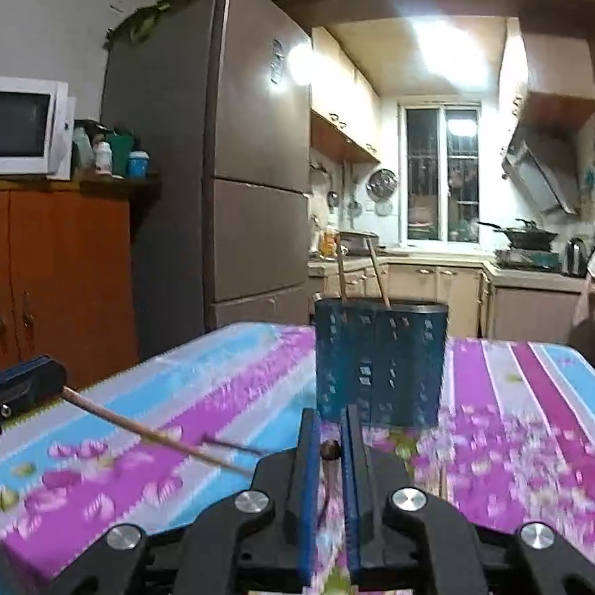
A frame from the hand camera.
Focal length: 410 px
Let's figure out how wide the blue perforated utensil holder is.
1: 21 cm 2: 14 cm

2

Tell me the distance from the camera to the microwave.
1: 46 cm 2: 65 cm

2

The tall fridge or the blue perforated utensil holder, farther from camera?
1: the blue perforated utensil holder 2: the tall fridge

2

